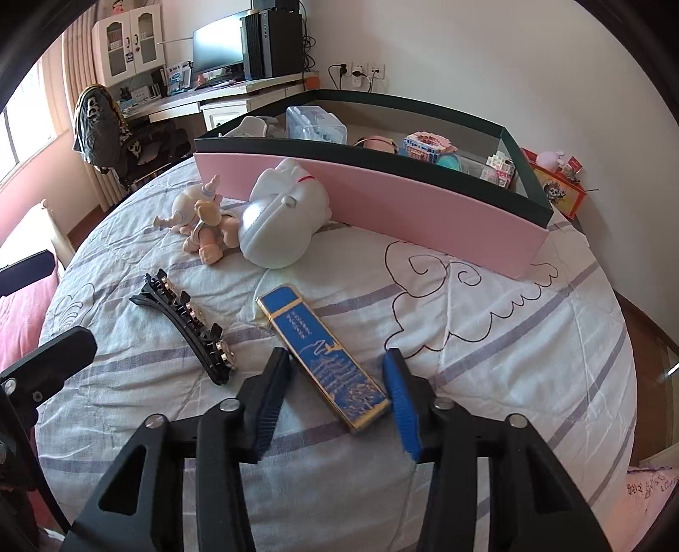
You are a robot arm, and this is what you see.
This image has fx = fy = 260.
Q1. Determine whether the blue case at <357, 399> is narrower than 0.86cm.
A1. nope

Q2. Which sits in front relative to the camera, the blue case at <357, 399> or the black hair clip at <159, 294>?
A2. the blue case

